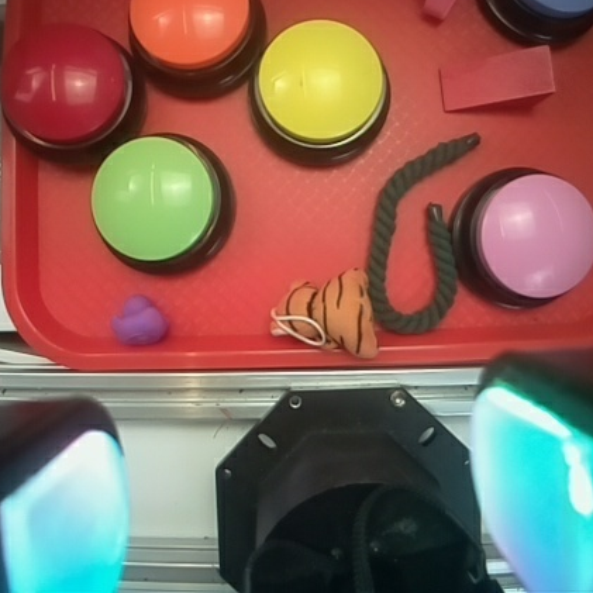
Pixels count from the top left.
Guess the length of the wedge.
A: 6.7 cm
B: 9.5 cm
C: 4.7 cm
D: 13.4 cm
A
Could you estimate how far the wedge is from the camera?
A: 18.7 cm
B: 28.4 cm
B
